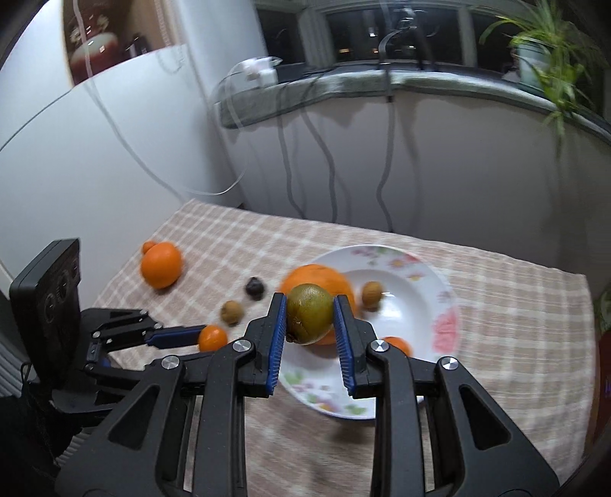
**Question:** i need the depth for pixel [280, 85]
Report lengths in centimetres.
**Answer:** 39.7 cm

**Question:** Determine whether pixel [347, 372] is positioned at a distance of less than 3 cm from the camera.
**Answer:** no

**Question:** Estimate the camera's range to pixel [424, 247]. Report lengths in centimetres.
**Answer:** 27.9 cm

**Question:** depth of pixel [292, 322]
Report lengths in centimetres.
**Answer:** 11.8 cm

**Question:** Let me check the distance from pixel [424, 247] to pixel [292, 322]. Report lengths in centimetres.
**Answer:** 23.1 cm

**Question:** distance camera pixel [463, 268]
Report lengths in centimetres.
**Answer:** 24.0 cm

